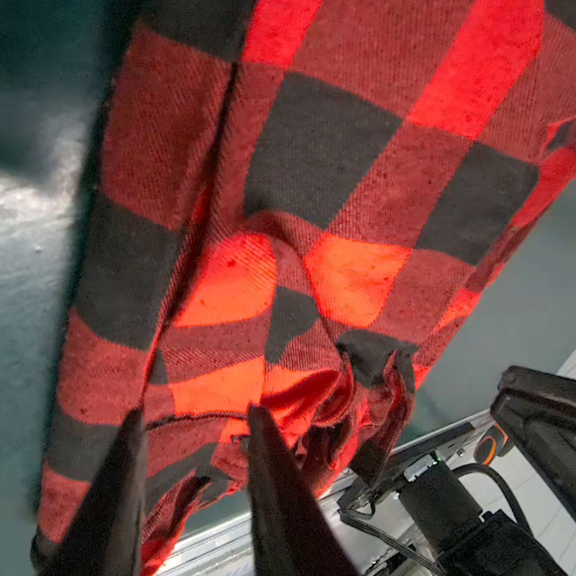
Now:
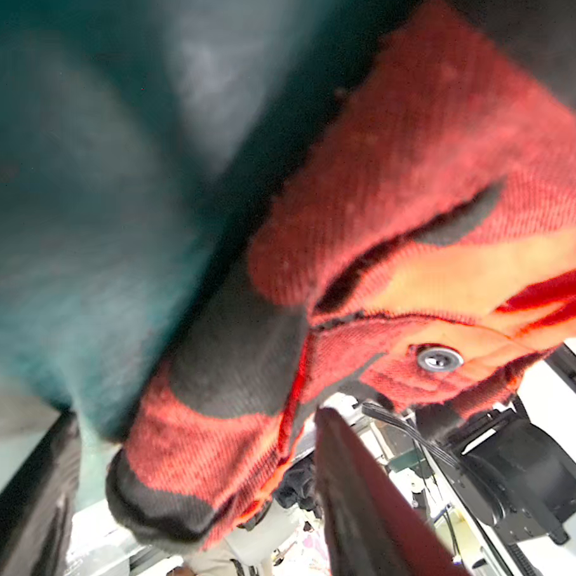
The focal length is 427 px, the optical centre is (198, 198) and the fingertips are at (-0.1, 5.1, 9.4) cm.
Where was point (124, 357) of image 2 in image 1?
[14, 446]
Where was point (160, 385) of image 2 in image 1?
[47, 468]
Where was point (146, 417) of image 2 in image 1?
[45, 491]
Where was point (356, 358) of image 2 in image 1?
[183, 447]
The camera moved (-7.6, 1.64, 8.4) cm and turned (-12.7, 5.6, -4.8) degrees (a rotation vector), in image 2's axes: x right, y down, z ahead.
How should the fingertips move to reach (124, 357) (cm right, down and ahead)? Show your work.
Same point in image 1: (14, 446)
Lens distortion: small
With the camera's turn undone = (14, 446) rotated by (12.7, -5.6, 4.8) degrees = (-33, 324)
Parallax in x = -33 − 124 = -157 px
Pixels from centre = -33 − 198 = -231 px
Depth = (focal length × move right − pixels from centre × move ahead) / parallax = (427 × (-7.6) − (-231) × 8.4) / (-157) = (-3245.2 − (-1940.4)) / (-157) = -1304.8 / (-157) = 8.3 cm
Right of the camera ≈ -1.5 cm
Down from the camera ≈ 2.9 cm
Offset = (right, down, depth) − fingertips = (-1.5, 2.9, 8.3) − (-0.1, 5.1, 9.4) = (-1.4, -2.2, -1.1) cm
Would the fingertips close on that exact spot? no
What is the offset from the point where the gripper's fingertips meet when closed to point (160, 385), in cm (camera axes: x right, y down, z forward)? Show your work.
Same point in image 1: (47, 468)
Lens distortion: small
With the camera's turn undone = (47, 468) rotated by (12.7, -5.6, 4.8) degrees = (-1, 344)
Parallax in x = -1 − 160 = -161 px
Pixels from centre = -1 − 198 = -199 px
Depth = (focal length × move right − pixels from centre × move ahead) / parallax = (427 × (-7.6) − (-199) × 8.4) / (-161) = (-3245.2 − (-1671.6)) / (-161) = -1573.6 / (-161) = 9.8 cm
Right of the camera ≈ -0.9 cm
Down from the camera ≈ 4.0 cm
Offset = (right, down, depth) − fingertips = (-0.9, 4.0, 9.8) − (-0.1, 5.1, 9.4) = (-0.8, -1.1, 0.4) cm
Would the fingertips close on that exact spot? maybe
